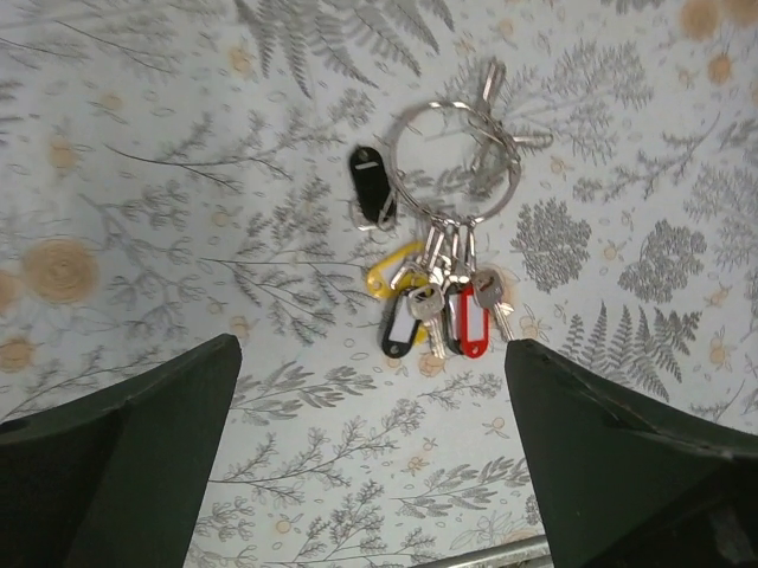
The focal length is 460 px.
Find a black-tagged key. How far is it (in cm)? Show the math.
Pixel: (367, 166)
Endpoints: (359, 147), (383, 224)
Apparent size = sqrt((383 - 359)^2 + (224 - 147)^2) = 81 px
Physical size: about 5.0 cm
Distance = focal length * physical size / apparent size = 460 * 5.0 / 81 = 28.4 cm
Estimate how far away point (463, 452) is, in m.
0.317
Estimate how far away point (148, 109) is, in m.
0.268
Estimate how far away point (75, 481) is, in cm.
7.0
